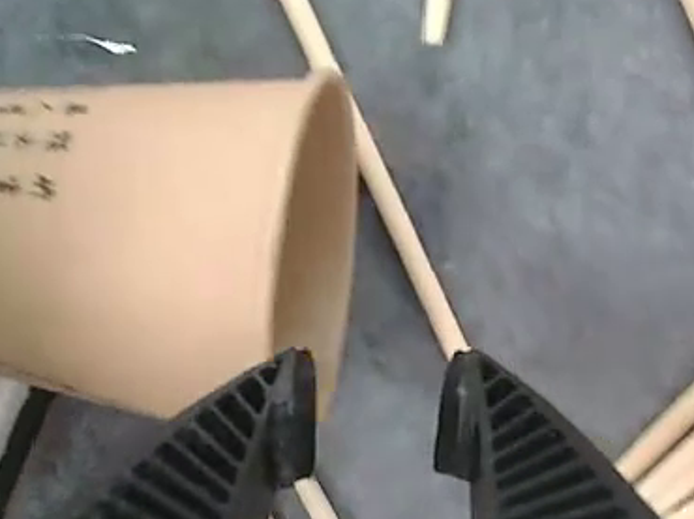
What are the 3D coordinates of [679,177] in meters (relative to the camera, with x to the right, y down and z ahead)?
(0.077, -0.019, 0.193)

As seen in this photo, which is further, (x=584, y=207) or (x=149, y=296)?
(x=584, y=207)

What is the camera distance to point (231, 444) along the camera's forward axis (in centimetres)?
11.1

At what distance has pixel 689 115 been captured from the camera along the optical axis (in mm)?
190

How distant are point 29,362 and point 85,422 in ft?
0.208

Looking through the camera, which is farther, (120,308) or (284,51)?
(284,51)

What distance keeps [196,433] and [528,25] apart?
12.5 centimetres

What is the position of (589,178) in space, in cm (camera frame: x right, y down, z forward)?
(5.7, -1.9, 19.5)

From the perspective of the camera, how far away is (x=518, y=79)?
7.52 inches

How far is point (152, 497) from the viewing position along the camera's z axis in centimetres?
9.8

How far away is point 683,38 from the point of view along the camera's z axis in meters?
0.187

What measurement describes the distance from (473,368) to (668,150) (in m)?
0.095

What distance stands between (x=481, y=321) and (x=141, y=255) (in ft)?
0.304

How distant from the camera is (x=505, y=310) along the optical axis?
20.2 cm

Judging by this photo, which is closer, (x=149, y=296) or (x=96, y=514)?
(x=96, y=514)

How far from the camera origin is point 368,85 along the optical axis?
0.193 meters

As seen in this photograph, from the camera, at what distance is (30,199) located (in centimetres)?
14.7
